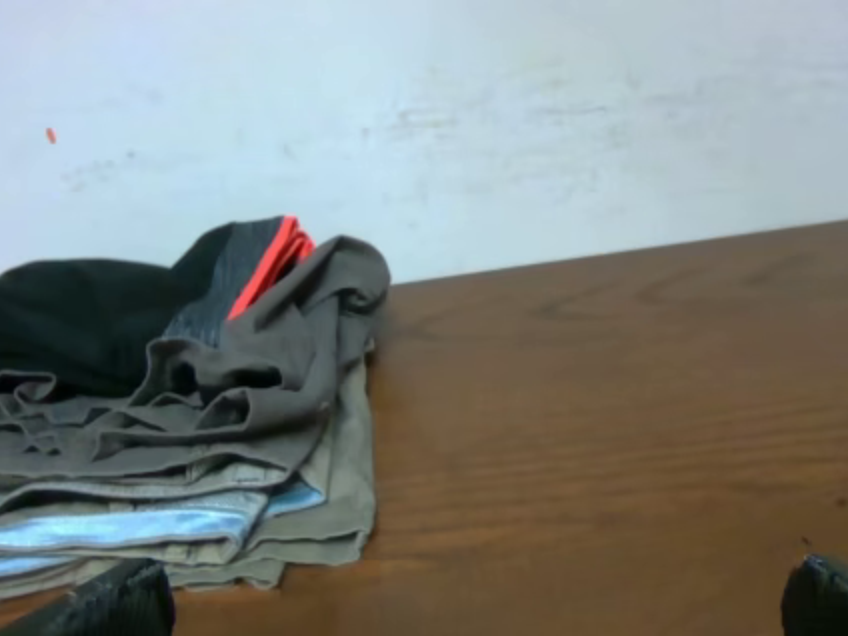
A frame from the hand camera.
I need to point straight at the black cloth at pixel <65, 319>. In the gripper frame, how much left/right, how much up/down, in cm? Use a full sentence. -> Aligning the claw with the black cloth at pixel <65, 319> in the gripper's frame takes 25.7 centimeters to the left and 7.9 centimeters down.
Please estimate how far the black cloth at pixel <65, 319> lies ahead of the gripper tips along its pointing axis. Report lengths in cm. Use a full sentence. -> Projected onto the approach axis, the distance from the fingertips to the black cloth at pixel <65, 319> comes to 29.6 centimeters.
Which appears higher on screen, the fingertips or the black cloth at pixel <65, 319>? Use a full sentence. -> In the 2D image, the black cloth at pixel <65, 319> appears higher than the fingertips.
